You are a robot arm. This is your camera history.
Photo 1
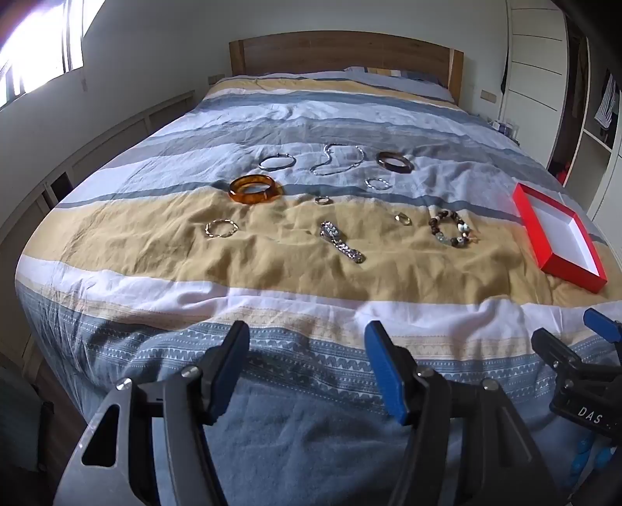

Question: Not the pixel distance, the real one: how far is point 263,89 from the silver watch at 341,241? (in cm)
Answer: approx. 140.5 cm

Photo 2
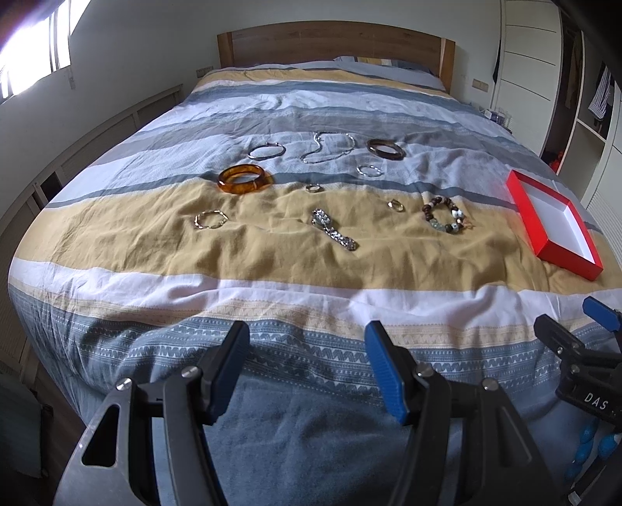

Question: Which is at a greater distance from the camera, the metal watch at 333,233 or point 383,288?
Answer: the metal watch at 333,233

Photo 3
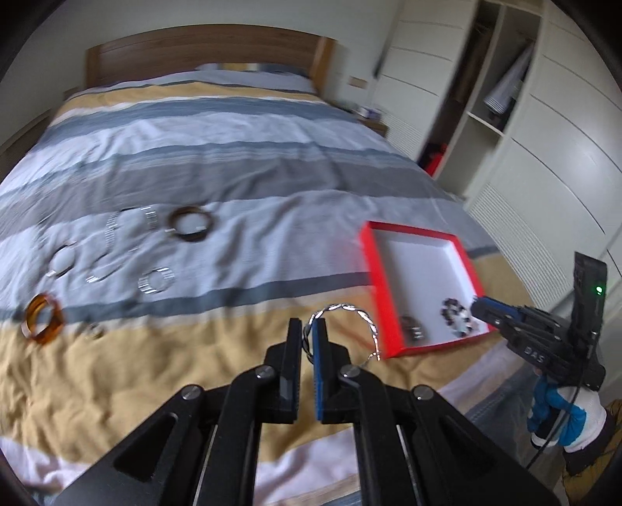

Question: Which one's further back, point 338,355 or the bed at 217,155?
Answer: the bed at 217,155

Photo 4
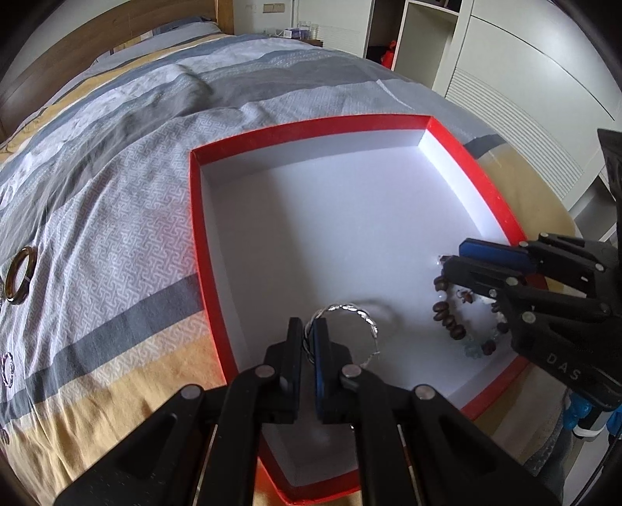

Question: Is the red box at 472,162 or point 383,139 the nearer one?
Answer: the red box at 472,162

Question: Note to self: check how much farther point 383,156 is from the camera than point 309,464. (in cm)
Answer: approx. 9.9 cm

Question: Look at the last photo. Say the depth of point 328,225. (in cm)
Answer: approx. 15.3 cm

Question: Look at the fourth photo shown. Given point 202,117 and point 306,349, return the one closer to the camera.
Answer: point 306,349

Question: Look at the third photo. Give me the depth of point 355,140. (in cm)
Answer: approx. 74.2 cm

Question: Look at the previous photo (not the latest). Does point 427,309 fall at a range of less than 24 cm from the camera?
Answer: no

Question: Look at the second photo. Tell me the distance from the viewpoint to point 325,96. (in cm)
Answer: approx. 72.8 cm

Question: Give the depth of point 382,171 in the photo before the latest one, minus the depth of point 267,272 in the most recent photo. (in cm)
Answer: 46.7 cm

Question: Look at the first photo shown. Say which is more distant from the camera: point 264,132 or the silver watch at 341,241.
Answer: point 264,132

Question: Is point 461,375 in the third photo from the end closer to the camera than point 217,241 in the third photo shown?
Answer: yes

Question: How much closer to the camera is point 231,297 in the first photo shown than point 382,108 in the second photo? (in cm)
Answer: 42.7 cm

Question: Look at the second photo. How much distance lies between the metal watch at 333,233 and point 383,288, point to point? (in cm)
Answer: approx. 8.2 cm

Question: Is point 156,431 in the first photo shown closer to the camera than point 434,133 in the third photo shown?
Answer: yes

